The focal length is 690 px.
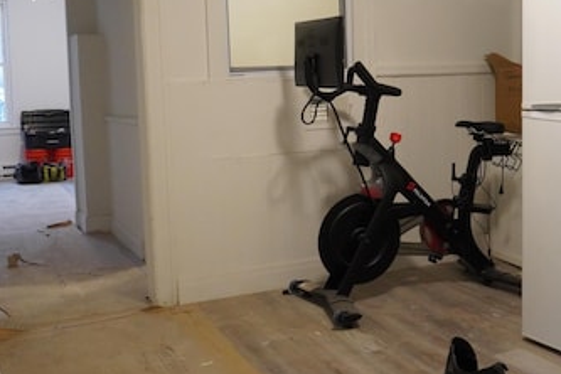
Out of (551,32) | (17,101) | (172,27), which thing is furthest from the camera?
(17,101)

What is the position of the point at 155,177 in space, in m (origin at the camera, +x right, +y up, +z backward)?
(-0.65, 0.05, -3.65)

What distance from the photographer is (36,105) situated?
9398mm

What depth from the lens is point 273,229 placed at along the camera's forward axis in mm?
3960

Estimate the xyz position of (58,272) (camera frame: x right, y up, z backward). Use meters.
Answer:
(-1.43, -0.54, -4.53)

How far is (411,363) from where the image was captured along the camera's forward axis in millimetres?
2932

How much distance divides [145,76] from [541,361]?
2.30m

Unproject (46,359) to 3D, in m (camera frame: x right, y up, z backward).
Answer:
(-1.02, -0.75, -3.10)

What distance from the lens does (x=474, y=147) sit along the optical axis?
4.14m

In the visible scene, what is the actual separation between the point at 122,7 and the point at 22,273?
190cm

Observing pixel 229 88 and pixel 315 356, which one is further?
pixel 229 88

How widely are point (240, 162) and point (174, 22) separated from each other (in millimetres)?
832

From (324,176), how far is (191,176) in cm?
80

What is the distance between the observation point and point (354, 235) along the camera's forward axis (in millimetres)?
3744

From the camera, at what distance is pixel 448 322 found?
338cm

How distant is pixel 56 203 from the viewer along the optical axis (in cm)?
724

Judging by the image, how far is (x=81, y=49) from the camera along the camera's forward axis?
5388mm

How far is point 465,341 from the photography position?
9.58ft

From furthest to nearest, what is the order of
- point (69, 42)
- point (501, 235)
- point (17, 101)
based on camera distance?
1. point (17, 101)
2. point (69, 42)
3. point (501, 235)

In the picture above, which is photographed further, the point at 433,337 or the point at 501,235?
the point at 501,235

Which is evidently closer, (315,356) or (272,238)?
(315,356)

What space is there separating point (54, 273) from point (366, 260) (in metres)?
2.07

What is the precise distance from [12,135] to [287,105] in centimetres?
646
